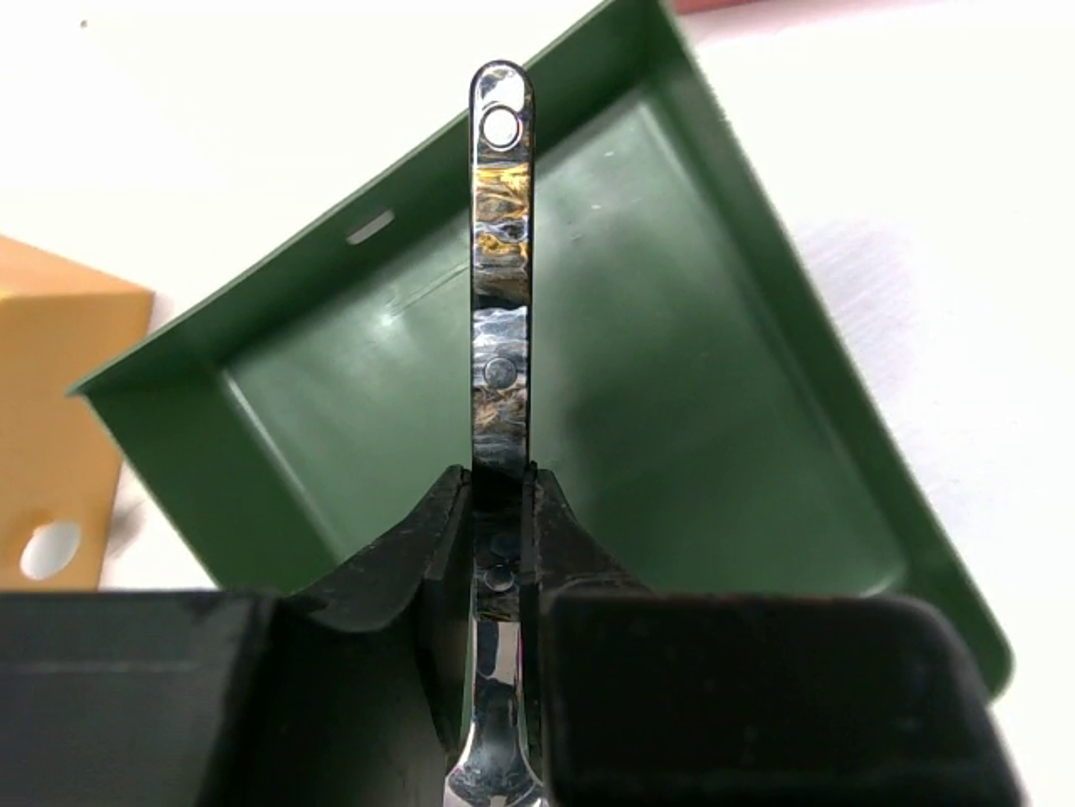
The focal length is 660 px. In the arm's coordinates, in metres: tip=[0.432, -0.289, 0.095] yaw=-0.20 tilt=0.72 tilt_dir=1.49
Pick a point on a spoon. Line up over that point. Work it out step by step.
Spoon: at (501, 251)
Going straight down, the gripper lands at: (536, 419)
Error right in the picture ≈ 0.004 m
Error up in the picture ≈ 0.050 m
Picture right, in the arm's axes = (cos(yaw), sin(yaw)) = (cos(-0.20), sin(-0.20)) = (0.980, -0.199)
Picture up, in the arm's axes = (-sin(yaw), cos(yaw)) = (0.199, 0.980)
Move = error right * picture right + error up * picture up = 0.004 * (0.980, -0.199) + 0.050 * (0.199, 0.980) = (0.014, 0.048) m
Goal = tip + move = (0.432, -0.289) + (0.014, 0.048) = (0.446, -0.241) m
Length of the move = sqrt(0.014^2 + 0.048^2) = 0.050 m
Lined up before moving (within 0.02 m)? 0.050 >= 0.02, so no
